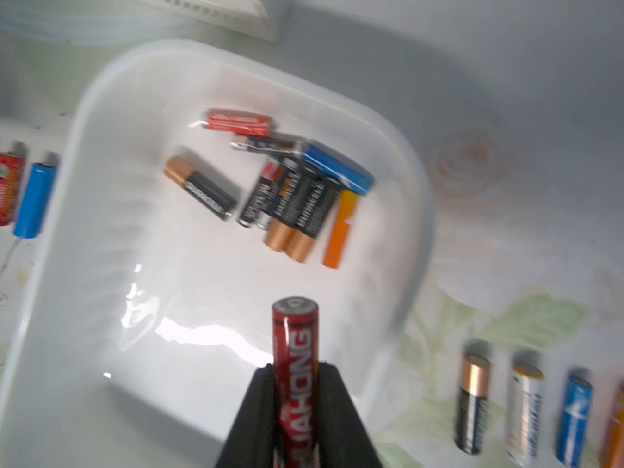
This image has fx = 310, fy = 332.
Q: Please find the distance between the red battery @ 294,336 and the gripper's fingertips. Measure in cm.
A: My estimate: 2.1cm.
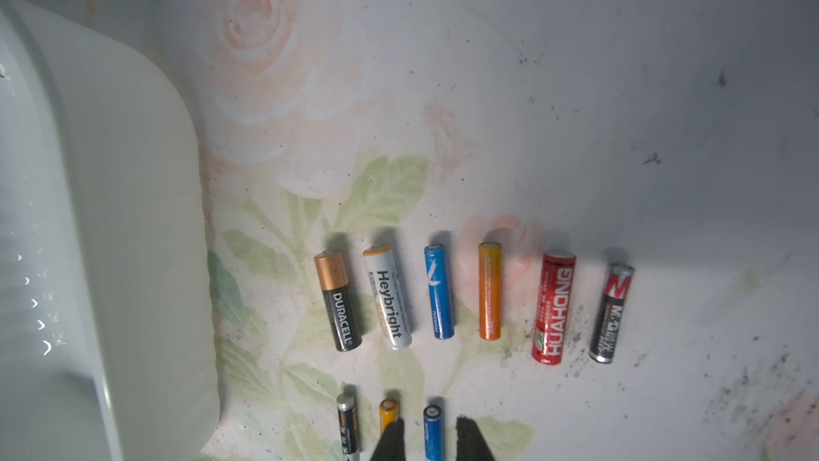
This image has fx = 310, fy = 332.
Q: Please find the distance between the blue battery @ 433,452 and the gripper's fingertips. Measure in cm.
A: My estimate: 9.5cm.
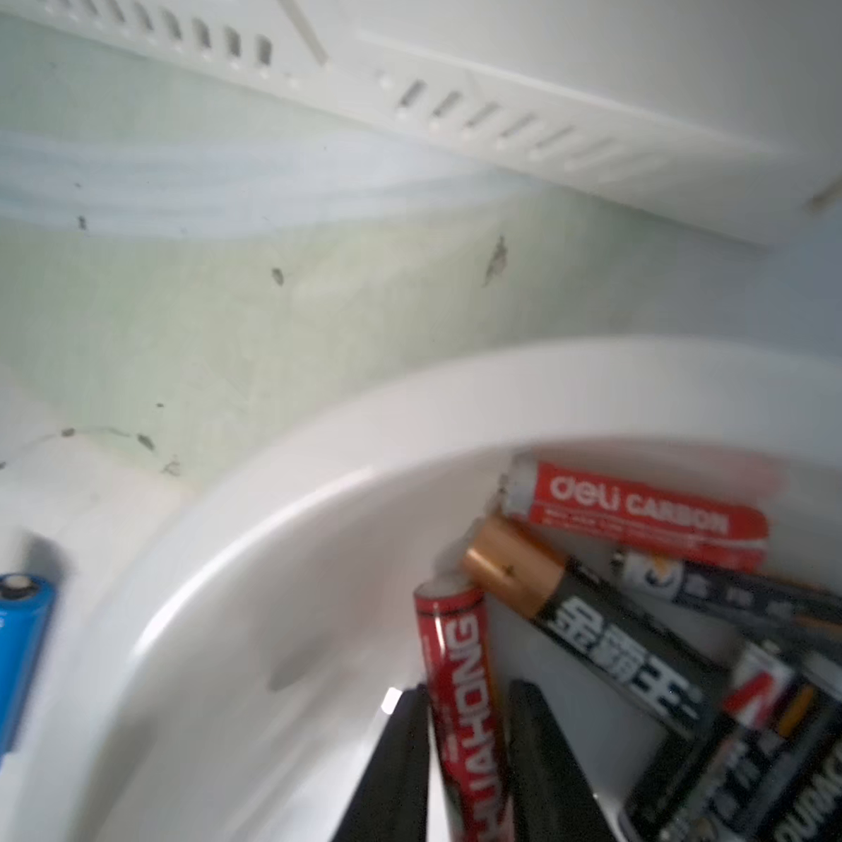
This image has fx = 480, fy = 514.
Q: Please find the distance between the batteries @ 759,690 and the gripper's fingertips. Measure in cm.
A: My estimate: 5.5cm.
